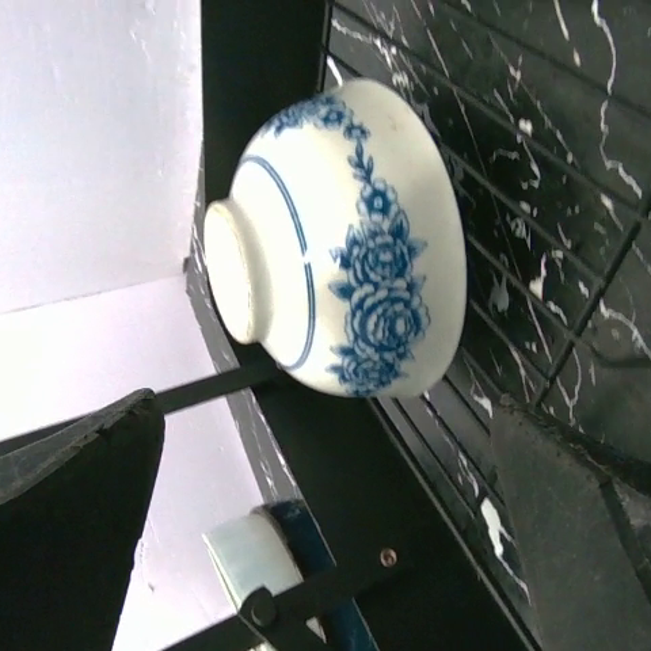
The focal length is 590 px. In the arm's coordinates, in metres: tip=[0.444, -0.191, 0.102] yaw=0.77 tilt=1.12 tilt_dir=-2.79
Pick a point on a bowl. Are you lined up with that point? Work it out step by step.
Bowl: pixel (331, 233)
Going straight down, the gripper lands at: (561, 328)
Gap right in the image ≈ -0.031 m
Gap up in the image ≈ 0.031 m
Image right, in the arm's axes = (cos(yaw), sin(yaw)) = (cos(0.77), sin(0.77)) = (0.718, 0.696)
Image up, in the arm's axes = (-sin(yaw), cos(yaw)) = (-0.696, 0.718)
Move = gap right * image right + gap up * image up = -0.031 * (0.718, 0.696) + 0.031 * (-0.696, 0.718) = (-0.044, 0.001) m
Goal = tip + move = (0.444, -0.191) + (-0.044, 0.001) = (0.400, -0.190) m
Length of the move = sqrt((-0.044)^2 + 0.001^2) = 0.044 m
Lined up (within 0.02 m)? 0.044 >= 0.02, so no
